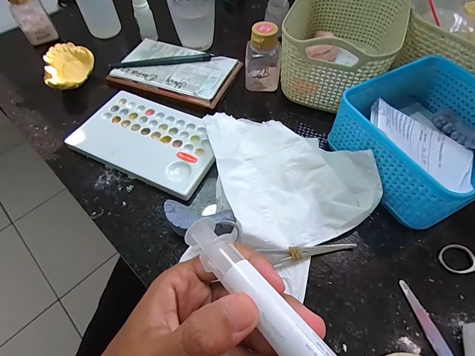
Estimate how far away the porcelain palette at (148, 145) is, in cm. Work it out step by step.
Edge pixels: (88, 118), (207, 172)
Real size ≈ 14.1 cm
Size in pixels = √((207 − 88)² + (172 − 118)²) = 131 px
Focal length ≈ 280 px
Distance = focal length × real size / size in pixels = 280 × 14.1 / 131 = 30.1 cm
